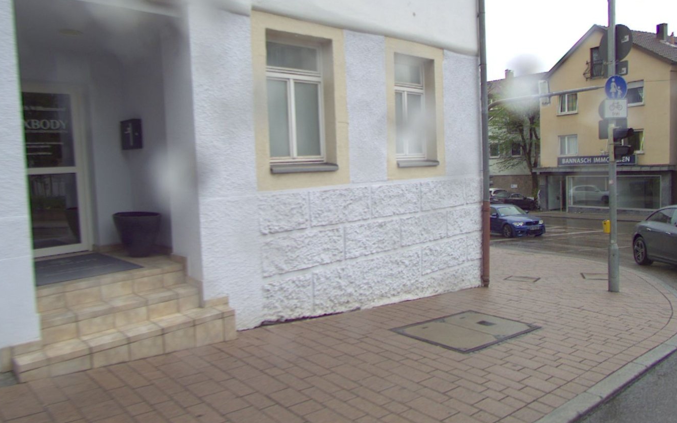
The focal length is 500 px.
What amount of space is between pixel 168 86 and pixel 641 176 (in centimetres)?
3550

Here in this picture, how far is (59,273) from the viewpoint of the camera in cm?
476

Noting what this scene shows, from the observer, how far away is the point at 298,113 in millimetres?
6100

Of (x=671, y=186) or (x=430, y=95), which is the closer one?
(x=430, y=95)

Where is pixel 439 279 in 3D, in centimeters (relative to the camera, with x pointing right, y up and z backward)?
(151, -98, -764)

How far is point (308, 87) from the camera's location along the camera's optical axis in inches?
240

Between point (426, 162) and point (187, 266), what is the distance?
3711 mm

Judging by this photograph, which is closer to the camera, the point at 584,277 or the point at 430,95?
the point at 430,95

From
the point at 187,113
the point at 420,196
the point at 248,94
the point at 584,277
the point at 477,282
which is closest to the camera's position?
the point at 187,113

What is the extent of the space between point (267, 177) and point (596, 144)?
33076 mm

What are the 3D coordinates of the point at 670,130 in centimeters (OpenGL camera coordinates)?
(1878, 442, -2951)

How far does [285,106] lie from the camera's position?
5.80m

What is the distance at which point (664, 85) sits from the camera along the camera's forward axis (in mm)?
29539

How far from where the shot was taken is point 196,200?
4848 mm

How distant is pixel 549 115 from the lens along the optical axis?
35.9 meters

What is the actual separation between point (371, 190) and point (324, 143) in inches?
34.8

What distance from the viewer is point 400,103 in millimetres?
7247

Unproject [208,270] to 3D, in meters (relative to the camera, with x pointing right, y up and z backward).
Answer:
(-1.27, -0.55, -4.88)

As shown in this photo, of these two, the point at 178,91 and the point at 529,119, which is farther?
the point at 529,119

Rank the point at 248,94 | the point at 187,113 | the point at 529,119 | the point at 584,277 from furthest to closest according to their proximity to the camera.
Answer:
the point at 529,119 → the point at 584,277 → the point at 248,94 → the point at 187,113

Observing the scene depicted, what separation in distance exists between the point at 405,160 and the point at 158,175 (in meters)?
3.37

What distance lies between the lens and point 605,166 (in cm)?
3228

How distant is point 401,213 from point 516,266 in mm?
6333
